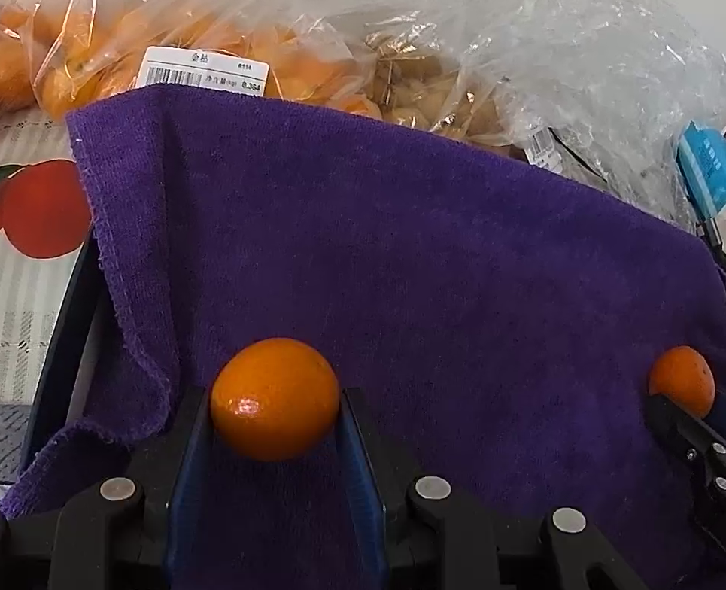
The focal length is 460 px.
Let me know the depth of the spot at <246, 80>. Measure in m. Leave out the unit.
0.169
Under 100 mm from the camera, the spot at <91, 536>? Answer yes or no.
Yes
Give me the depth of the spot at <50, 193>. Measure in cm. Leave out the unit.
15.5
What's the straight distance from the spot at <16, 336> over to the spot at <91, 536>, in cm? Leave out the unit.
10.3
